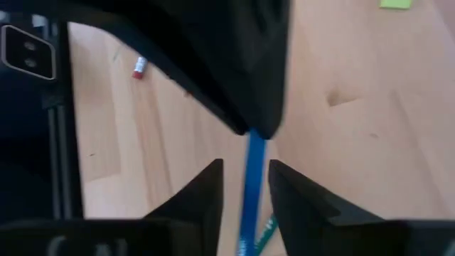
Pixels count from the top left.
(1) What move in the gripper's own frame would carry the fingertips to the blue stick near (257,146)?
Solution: Right: 0.001m, up: 0.017m and back: 0.014m.
